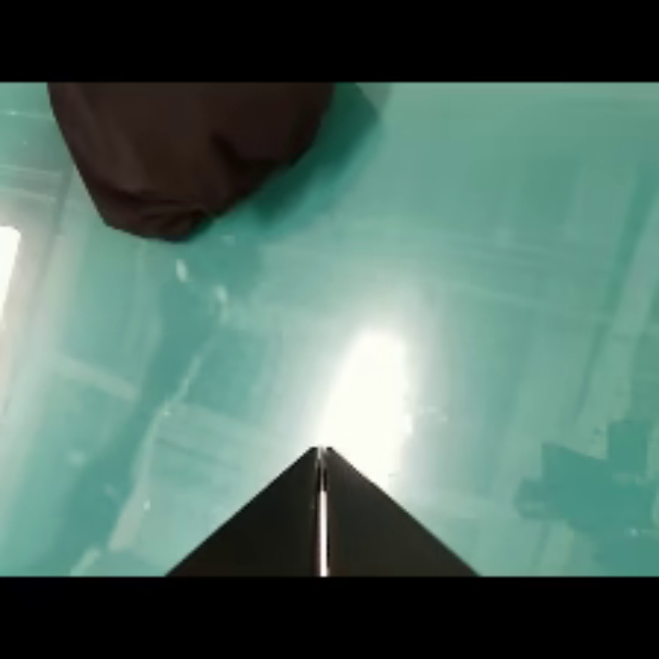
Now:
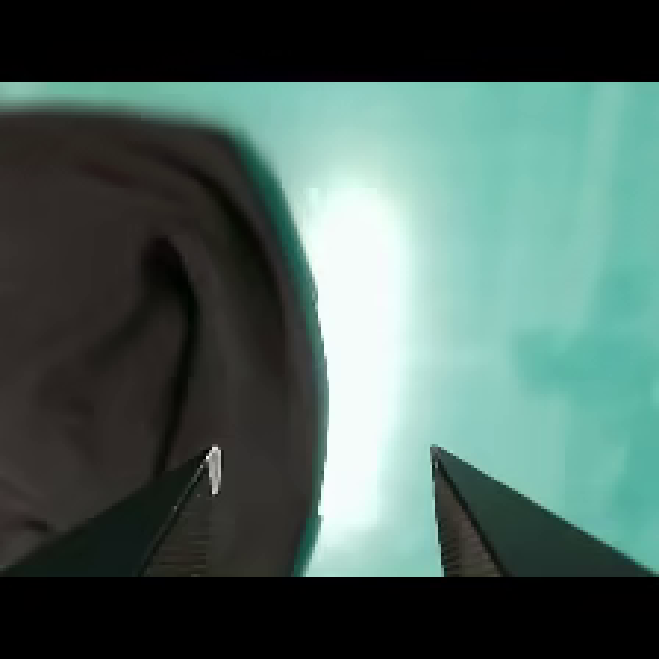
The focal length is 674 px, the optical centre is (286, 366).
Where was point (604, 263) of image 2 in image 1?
out of view
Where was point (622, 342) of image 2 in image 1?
out of view
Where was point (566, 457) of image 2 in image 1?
out of view
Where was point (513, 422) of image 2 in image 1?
out of view
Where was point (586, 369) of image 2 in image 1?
out of view
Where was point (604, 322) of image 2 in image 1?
out of view
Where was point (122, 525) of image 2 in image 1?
on the gripper
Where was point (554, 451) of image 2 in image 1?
out of view
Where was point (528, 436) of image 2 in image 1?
out of view
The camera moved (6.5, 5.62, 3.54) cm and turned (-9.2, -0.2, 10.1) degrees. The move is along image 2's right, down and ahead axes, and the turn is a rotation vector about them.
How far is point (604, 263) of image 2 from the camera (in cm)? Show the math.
Match in image 1: out of view, so can't triangulate
Depth by eye ≈ 32.6 cm
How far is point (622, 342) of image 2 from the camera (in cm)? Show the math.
Match in image 1: out of view, so can't triangulate
Depth by eye ≈ 32.4 cm
